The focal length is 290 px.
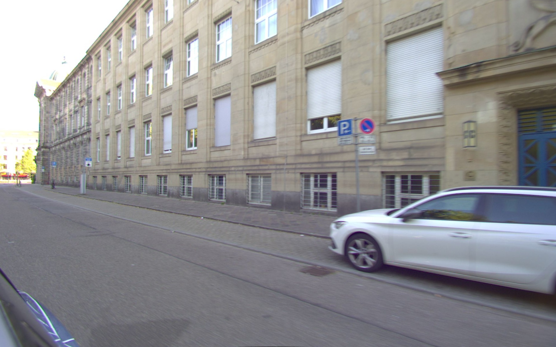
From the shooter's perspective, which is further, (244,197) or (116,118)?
(116,118)

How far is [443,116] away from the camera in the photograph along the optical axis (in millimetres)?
8298

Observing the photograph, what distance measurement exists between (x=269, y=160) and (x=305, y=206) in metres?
2.62

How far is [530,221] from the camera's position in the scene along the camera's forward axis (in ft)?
11.5

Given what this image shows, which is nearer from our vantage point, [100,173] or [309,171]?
[309,171]

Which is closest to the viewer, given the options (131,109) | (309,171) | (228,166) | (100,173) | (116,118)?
(309,171)

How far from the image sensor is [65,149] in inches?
1758

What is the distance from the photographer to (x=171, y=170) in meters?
18.9

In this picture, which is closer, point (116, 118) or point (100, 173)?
point (116, 118)

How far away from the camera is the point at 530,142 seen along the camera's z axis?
7152mm

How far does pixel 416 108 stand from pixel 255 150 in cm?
709

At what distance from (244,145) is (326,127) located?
3964 mm

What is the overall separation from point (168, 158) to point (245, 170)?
8474 mm

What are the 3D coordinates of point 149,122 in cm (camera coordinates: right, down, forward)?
(-971, -384, 2255)

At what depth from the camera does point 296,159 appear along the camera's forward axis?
37.9 feet

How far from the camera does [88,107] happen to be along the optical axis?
35.4 m

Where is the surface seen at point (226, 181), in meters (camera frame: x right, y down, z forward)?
(-2.51, 0.48, 15.41)

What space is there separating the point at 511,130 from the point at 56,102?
62.3 meters

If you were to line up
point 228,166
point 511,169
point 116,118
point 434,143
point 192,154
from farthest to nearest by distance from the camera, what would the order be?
point 116,118
point 192,154
point 228,166
point 434,143
point 511,169

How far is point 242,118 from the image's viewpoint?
14.1 metres

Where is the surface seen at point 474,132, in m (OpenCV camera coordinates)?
(5.09, -0.98, 7.32)

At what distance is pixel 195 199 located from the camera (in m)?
16.8

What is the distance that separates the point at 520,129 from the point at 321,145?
5.77 metres
